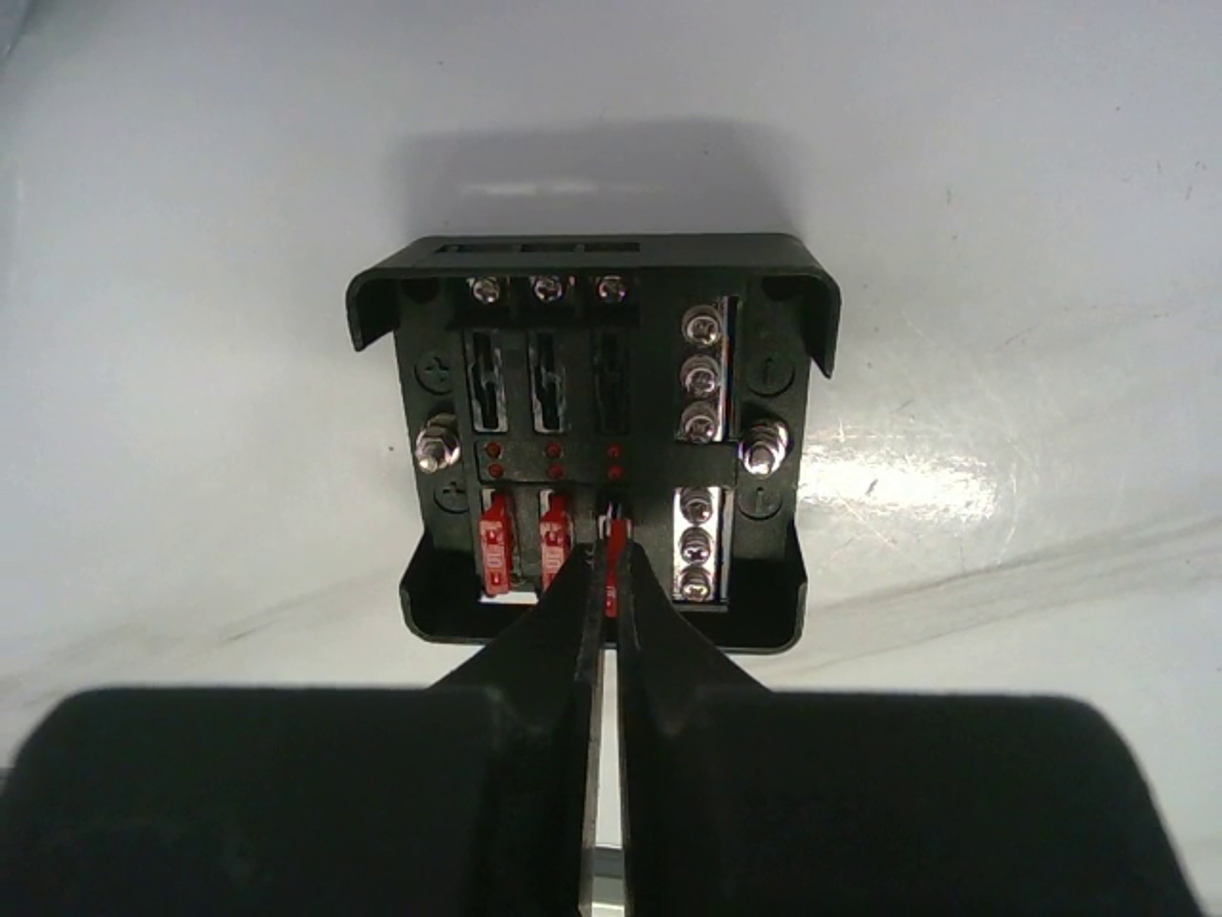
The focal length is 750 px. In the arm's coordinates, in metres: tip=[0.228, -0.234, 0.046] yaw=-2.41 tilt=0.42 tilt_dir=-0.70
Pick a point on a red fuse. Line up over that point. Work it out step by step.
Red fuse: at (493, 524)
Where the gripper would land: (586, 515)
Offset right in the image: about -0.020 m
Offset up in the image: about -0.001 m
Image right, in the arm's axes = (cos(yaw), sin(yaw)) = (cos(-2.41), sin(-2.41)) = (-0.744, -0.668)
Image up, in the arm's axes = (-sin(yaw), cos(yaw)) = (0.668, -0.744)
Move = offset right * image right + offset up * image up = -0.020 * (-0.744, -0.668) + (-0.001) * (0.668, -0.744) = (0.014, 0.014) m
Goal = tip + move = (0.228, -0.234) + (0.014, 0.014) = (0.242, -0.220) m
Distance to move = sqrt(0.014^2 + 0.014^2) = 0.01980 m
Lined up to begin with (within 0.02 m)? 0.01980 < 0.02, so yes
